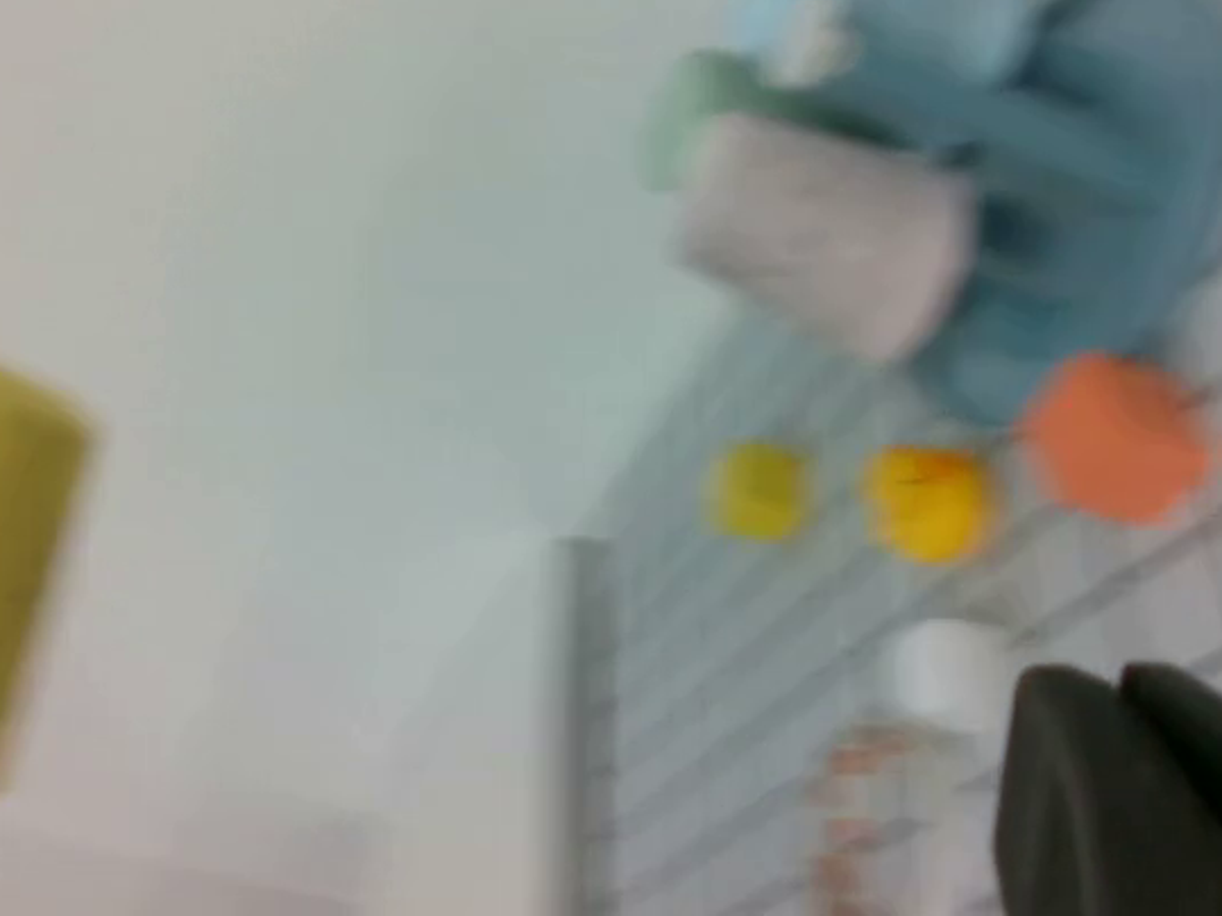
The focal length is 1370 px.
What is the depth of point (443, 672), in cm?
113.7
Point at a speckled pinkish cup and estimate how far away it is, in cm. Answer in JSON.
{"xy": [824, 236], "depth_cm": 43.2}
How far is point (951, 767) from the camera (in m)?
0.438
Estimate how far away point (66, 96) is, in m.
0.677
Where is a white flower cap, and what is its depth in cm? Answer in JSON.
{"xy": [815, 32], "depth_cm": 40.0}
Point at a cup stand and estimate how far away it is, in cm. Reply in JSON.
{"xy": [1121, 168], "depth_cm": 40.8}
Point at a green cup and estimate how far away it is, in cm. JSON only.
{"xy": [713, 112], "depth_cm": 45.8}
